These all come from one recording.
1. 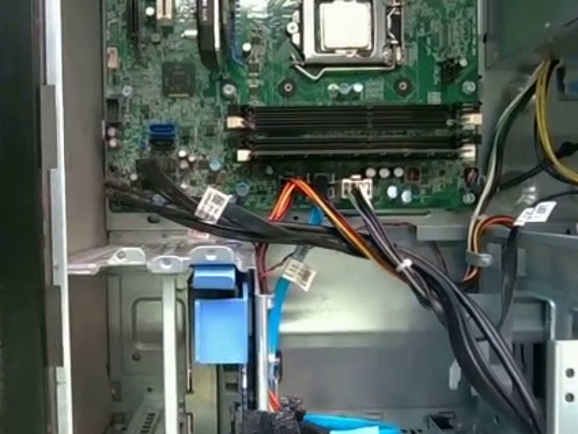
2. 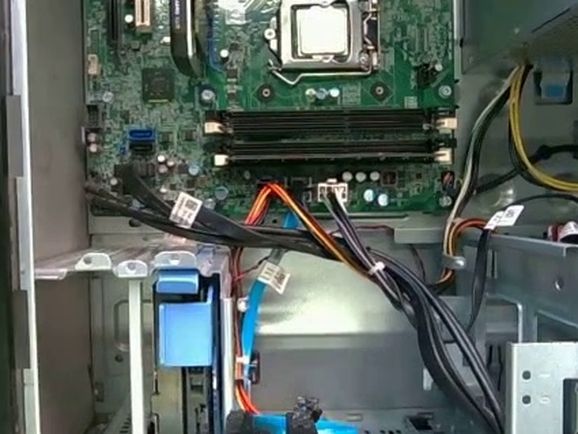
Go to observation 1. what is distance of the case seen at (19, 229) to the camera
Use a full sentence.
Measured from the camera, the case seen at (19, 229) is 0.189 meters away.
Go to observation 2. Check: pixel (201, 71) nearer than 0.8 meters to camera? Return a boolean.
true
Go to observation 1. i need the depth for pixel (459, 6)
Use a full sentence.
In camera coordinates, pixel (459, 6) has a depth of 0.363 meters.
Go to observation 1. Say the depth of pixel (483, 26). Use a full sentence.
The camera depth at pixel (483, 26) is 0.372 meters.
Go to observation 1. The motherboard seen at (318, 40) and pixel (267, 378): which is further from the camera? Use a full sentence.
Out of the motherboard seen at (318, 40) and pixel (267, 378), the one further from the camera is the motherboard seen at (318, 40).
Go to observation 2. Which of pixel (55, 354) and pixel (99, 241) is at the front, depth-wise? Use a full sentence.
Between pixel (55, 354) and pixel (99, 241), the one more in the foreground is pixel (55, 354).
